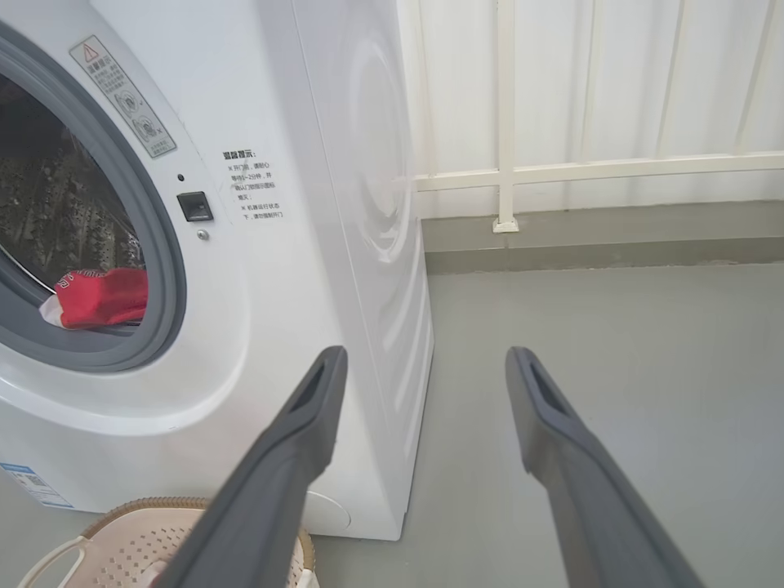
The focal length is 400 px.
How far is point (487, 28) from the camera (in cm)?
87.1
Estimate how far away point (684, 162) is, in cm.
97.3
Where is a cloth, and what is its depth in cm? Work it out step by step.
Position in the image: (100, 299)
Endpoints: (92, 270), (95, 326)
Size in the image = sqrt((95 - 92)^2 + (326 - 270)^2) = 56 px
Physical size: about 6.6 cm
Depth = focal length * physical size / size in the image = 400 * 6.6 / 56 = 47.1 cm
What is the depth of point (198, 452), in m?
0.43
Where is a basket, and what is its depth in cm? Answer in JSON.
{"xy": [129, 544], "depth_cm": 45.0}
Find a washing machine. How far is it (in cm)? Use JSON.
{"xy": [162, 137], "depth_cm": 26.8}
